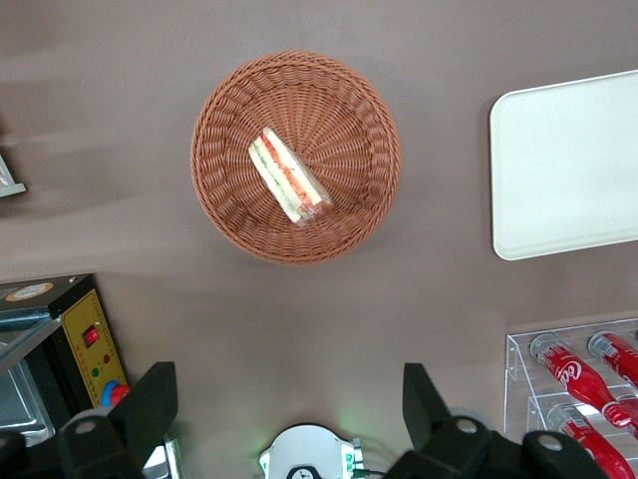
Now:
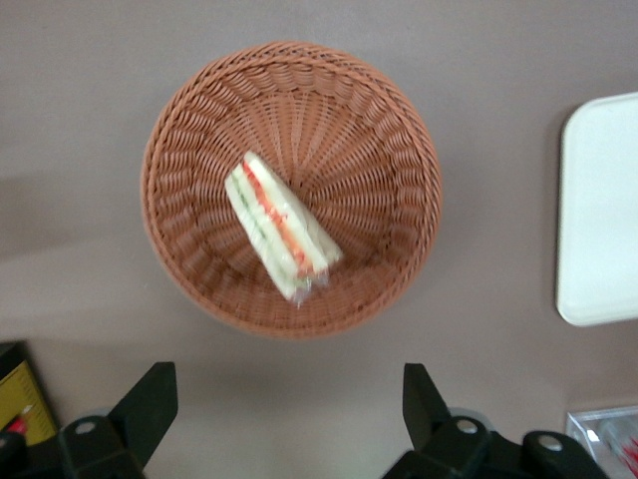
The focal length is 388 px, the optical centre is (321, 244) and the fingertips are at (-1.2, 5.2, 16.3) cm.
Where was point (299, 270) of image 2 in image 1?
[302, 203]
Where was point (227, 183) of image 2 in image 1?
[250, 149]
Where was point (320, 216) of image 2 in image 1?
[316, 174]
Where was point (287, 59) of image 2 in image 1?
[294, 62]
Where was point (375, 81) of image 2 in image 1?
[353, 77]
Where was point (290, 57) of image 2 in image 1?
[296, 61]
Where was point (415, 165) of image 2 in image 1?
[382, 136]
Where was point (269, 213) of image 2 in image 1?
[281, 167]
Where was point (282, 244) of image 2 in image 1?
[290, 187]
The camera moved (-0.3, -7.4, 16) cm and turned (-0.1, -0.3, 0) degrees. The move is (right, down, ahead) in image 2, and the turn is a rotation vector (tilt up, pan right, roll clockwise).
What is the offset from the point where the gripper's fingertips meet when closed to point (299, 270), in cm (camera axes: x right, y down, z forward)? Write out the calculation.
Same point in image 1: (302, 203)
Lens distortion: small
Corrected for the turn = (302, 203) rotated by (0.1, 0.3, 0) degrees = (304, 202)
Shift in y = 202 − 270 = -68 px
Pixels from centre = 202 − 244 = -42 px
Depth = (focal length × move down − pixels from centre × move ahead) ÷ shift = (388 × (-7.4) − (-42) × 16) ÷ (-68) = (-2871.2 − (-672)) ÷ (-68) = -2199.2 ÷ (-68) = 32.3 cm
Right of the camera = (x − centre x) × depth ÷ focal length = (299 − 321) × 32.3 ÷ 388 = -1.8 cm
Down from the camera = (y − centre y) × depth ÷ focal length = (270 − 244) × 32.3 ÷ 388 = 2.2 cm
From the fingertips = (right, down, depth) − fingertips = (-1.8, 2.2, 32.3) − (-1.2, 5.2, 16.3) = (-0.6, -3.0, 16.0) cm
Would closing now pinch that exact spot? no
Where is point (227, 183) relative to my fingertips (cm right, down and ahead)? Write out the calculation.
Same point in image 1: (250, 149)
Lens distortion: small
Corrected for the turn = (250, 149) rotated by (0.1, 0.3, 0) degrees = (252, 148)
Shift in y = 148 − 183 = -35 px
Pixels from centre = 148 − 244 = -96 px
Depth = (focal length × move down − pixels from centre × move ahead) ÷ shift = (388 × (-7.4) − (-96) × 16) ÷ (-35) = (-2871.2 − (-1536)) ÷ (-35) = -1335.2 ÷ (-35) = 38.1 cm
Right of the camera = (x − centre x) × depth ÷ focal length = (227 − 321) × 38.1 ÷ 388 = -9.2 cm
Down from the camera = (y − centre y) × depth ÷ focal length = (183 − 244) × 38.1 ÷ 388 = -6.0 cm
From the fingertips = (right, down, depth) − fingertips = (-9.2, -6.0, 38.1) − (-1.2, 5.2, 16.3) = (-8.0, -11.2, 21.8) cm
Would closing now pinch that exact spot? no
